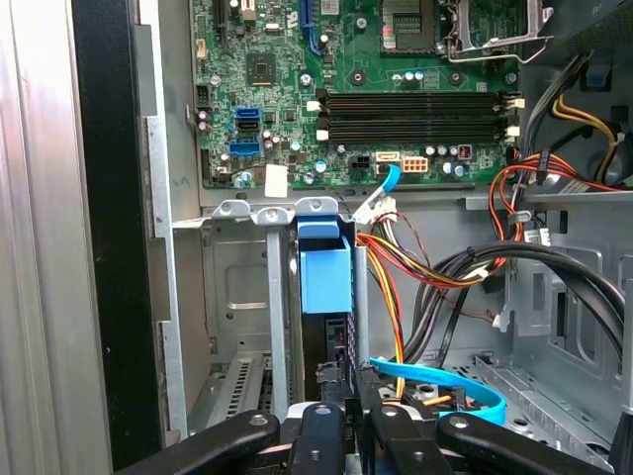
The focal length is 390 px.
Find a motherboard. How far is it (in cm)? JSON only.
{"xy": [334, 91], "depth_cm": 29.5}
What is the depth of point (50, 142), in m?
0.302
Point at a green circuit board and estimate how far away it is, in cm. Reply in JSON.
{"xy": [229, 58], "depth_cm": 28.8}
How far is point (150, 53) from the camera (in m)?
0.140
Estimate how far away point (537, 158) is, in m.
0.280
